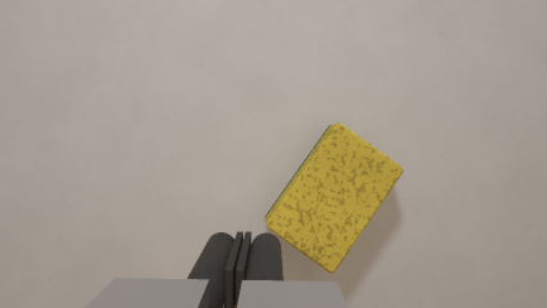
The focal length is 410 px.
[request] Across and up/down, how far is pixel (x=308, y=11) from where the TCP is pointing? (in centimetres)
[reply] 4.3 cm to the right and 14.8 cm up.
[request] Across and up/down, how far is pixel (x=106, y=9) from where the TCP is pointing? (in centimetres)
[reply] 13.6 cm to the left and 14.9 cm up.
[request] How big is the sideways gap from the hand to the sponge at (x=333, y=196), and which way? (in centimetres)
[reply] 5.9 cm to the right to line up with the sponge at (x=333, y=196).
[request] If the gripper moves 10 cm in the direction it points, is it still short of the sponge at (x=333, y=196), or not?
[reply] yes
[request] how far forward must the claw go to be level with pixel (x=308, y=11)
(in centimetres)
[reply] I'd say 21.4 cm.
